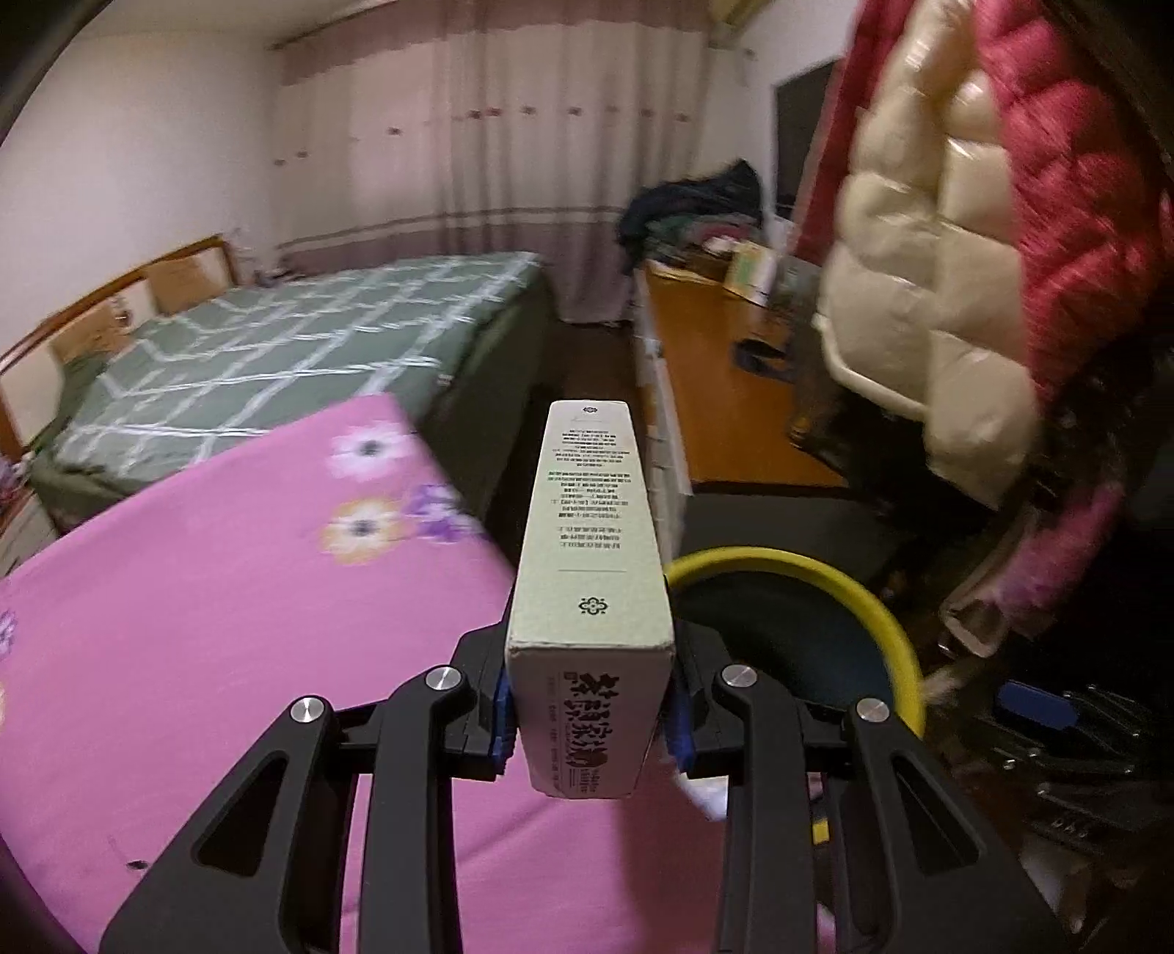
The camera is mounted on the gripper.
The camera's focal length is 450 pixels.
From this photo, how wide is the box in cm? Just the number. Answer: 3.0
Which one is closer up, the long orange-brown wooden desk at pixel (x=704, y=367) or the pink floral-printed bedsheet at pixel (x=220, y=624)? Answer: pink floral-printed bedsheet
Which object lies further away from the lens, the bin or the box? Answer: bin
